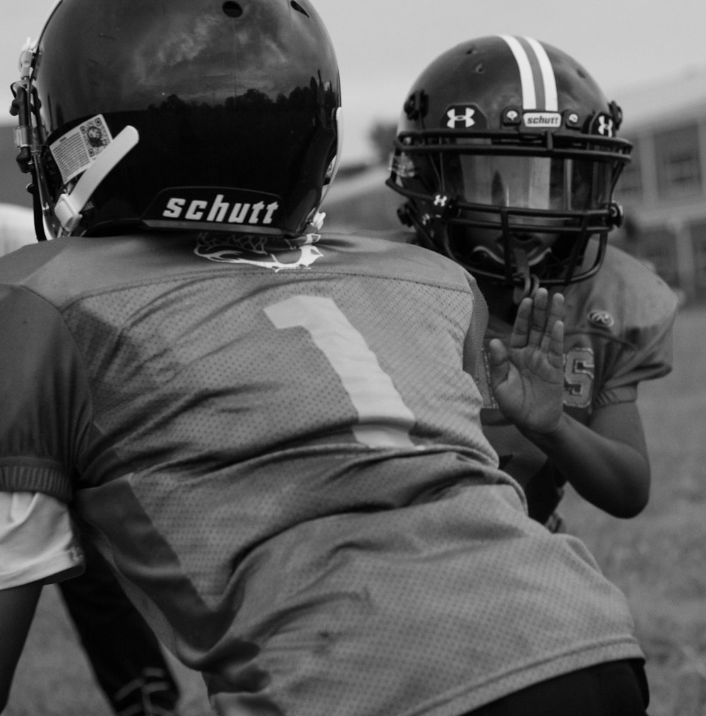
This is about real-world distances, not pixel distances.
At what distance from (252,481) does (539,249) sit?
270cm

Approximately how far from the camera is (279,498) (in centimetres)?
312

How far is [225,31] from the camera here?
12.3 ft

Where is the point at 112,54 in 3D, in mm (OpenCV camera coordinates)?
(-374, -472, 3703)

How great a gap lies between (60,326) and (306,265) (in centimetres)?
56

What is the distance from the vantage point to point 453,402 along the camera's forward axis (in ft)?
11.5

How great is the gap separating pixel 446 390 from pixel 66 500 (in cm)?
58

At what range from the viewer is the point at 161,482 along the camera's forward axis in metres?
3.23

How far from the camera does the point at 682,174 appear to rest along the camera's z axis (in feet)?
200

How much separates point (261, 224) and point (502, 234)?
1834 millimetres

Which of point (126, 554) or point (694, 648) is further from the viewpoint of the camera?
point (694, 648)

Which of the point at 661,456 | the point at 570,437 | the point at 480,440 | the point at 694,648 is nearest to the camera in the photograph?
the point at 480,440

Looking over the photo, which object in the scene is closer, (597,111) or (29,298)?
(29,298)

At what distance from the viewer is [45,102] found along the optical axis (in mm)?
3916

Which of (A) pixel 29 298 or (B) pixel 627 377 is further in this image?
(B) pixel 627 377

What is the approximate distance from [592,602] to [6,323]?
2.95ft

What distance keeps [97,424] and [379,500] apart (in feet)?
1.44

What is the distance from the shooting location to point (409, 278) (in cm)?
381

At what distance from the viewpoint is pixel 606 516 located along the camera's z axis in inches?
454

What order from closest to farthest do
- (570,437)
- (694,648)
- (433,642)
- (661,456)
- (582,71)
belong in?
(433,642), (570,437), (582,71), (694,648), (661,456)

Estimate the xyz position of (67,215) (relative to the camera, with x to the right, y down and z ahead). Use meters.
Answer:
(-0.47, -0.23, 3.91)

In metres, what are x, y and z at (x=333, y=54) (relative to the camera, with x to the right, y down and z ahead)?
(-0.03, -0.53, 4.15)

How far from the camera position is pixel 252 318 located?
341cm
